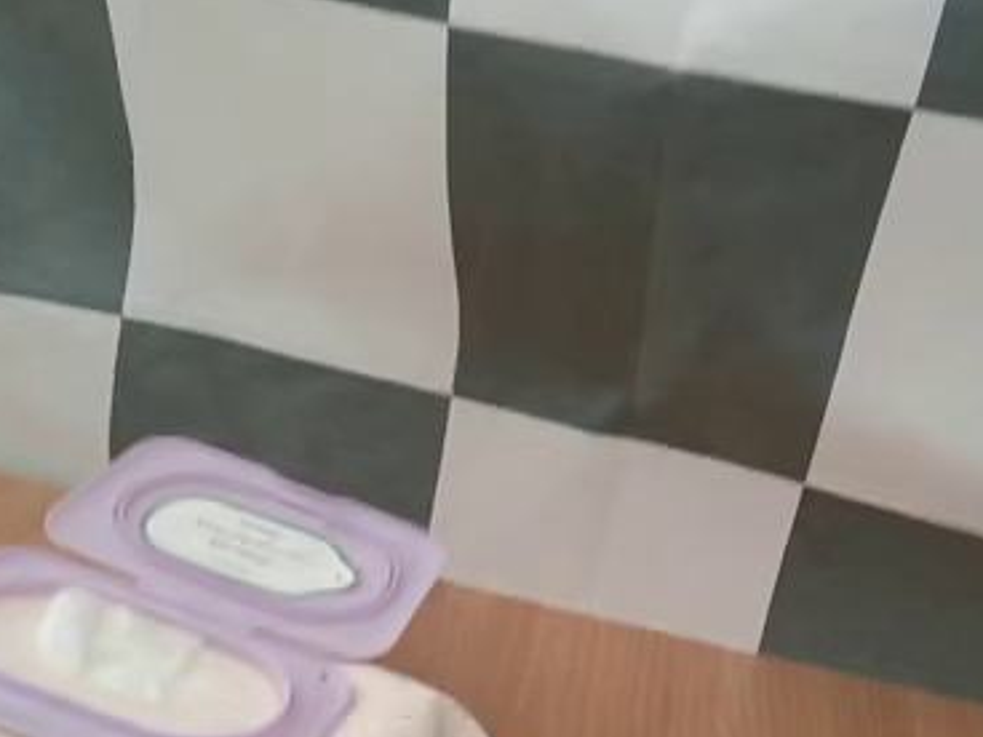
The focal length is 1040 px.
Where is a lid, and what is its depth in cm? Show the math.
Pixel: (228, 540)
Edge pixels: (85, 486), (415, 609)
Apparent size = sqrt((415 - 85)**2 + (609 - 486)**2) = 352 px
Physical size ~ 10.9 cm
Depth = focal length * physical size / apparent size = 1040 * 10.9 / 352 = 32.2 cm
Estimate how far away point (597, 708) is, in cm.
40.5
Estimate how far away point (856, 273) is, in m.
0.37
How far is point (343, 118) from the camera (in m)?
0.39
